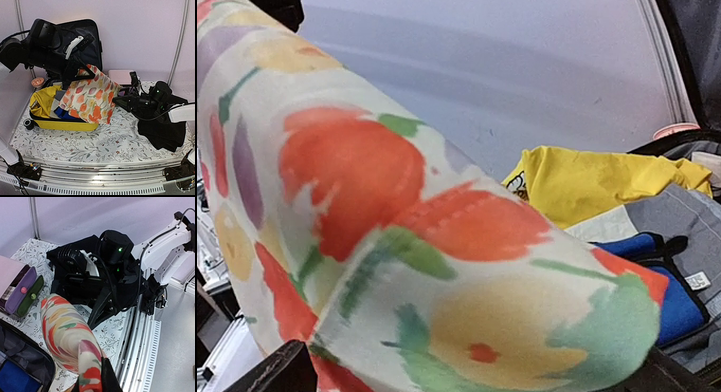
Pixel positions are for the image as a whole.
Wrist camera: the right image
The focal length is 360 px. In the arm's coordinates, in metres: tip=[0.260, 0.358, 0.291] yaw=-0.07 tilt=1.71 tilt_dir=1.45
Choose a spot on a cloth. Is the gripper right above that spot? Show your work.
Cloth: pixel (436, 243)
Spot straight below the gripper: (463, 362)
Offset right in the image ≈ 0.013 m (as if seen from straight overhead; perspective puts the point's pixel left of the landing spot)
Offset up in the image ≈ -0.012 m (as if seen from straight overhead; perspective puts the point's pixel above the landing spot)
Image right, in the arm's axes = (cos(yaw), sin(yaw)) = (cos(-0.07), sin(-0.07)) = (0.998, -0.070)
Image up, in the arm's axes = (-sin(yaw), cos(yaw)) = (0.070, 0.998)
Move = offset right * image right + offset up * image up = 0.013 * (0.998, -0.070) + (-0.012) * (0.070, 0.998) = (0.012, -0.013) m
New position = tip + move = (0.260, 0.358) + (0.012, -0.013) = (0.272, 0.345) m
Length of the move = sqrt(0.012^2 + (-0.013)^2) = 0.018 m
Lined up (within 0.02 m)? 0.018 < 0.02, so yes
